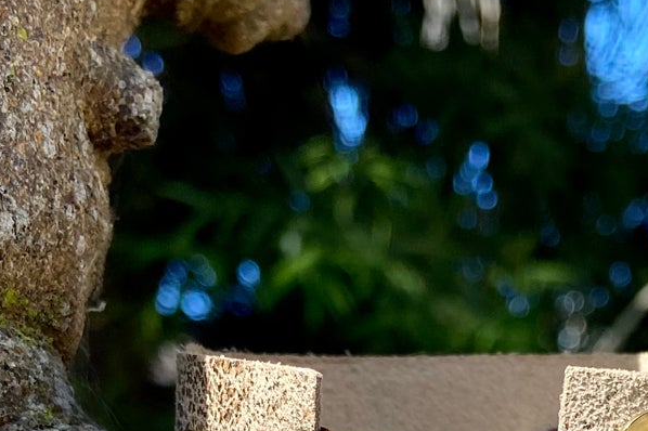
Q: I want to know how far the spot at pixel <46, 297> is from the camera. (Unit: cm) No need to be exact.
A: 24
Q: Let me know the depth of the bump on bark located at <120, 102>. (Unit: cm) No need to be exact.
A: 25
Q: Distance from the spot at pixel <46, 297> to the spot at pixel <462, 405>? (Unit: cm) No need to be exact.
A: 9
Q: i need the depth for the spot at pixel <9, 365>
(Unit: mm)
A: 226
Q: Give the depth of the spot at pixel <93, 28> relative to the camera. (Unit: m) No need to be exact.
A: 0.24
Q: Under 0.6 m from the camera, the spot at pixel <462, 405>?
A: yes
